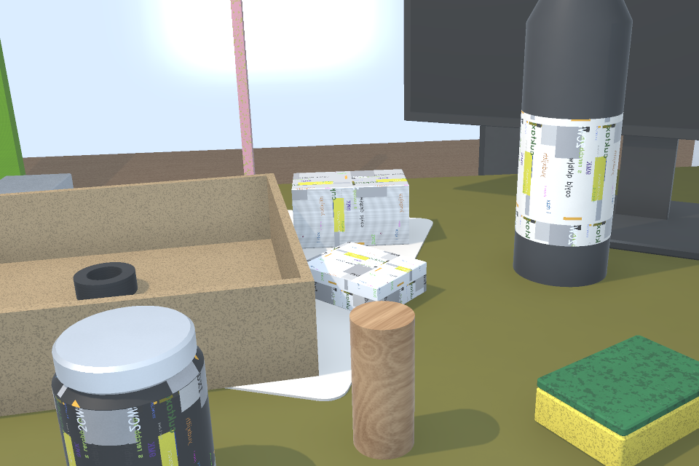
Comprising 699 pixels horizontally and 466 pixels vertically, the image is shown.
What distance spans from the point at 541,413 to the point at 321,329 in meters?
0.200

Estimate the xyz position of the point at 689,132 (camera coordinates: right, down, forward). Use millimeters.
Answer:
(356, -105, 742)

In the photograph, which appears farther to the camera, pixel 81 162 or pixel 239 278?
pixel 81 162

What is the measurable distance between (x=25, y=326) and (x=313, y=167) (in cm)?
412.5

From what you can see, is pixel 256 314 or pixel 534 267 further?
pixel 534 267

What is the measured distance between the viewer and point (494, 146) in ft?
10.685

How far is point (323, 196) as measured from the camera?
739 millimetres

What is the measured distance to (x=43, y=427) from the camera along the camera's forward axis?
466 mm

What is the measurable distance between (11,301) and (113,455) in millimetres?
364

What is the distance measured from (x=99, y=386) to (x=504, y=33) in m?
0.625

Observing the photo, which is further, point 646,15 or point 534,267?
point 646,15

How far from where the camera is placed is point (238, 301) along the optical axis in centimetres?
48.2

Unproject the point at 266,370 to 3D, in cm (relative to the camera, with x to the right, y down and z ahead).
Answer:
(-5.9, 9.8, 50.3)

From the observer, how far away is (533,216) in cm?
64.6

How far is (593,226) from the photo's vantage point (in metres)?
0.634

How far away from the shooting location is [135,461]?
13.48 inches

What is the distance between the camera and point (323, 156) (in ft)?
15.780
